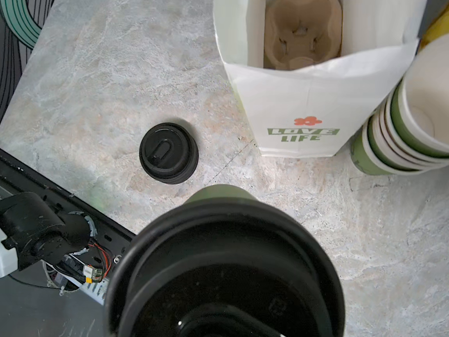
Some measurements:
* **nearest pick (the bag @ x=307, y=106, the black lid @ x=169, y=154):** The bag
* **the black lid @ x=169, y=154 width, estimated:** 9.1 cm
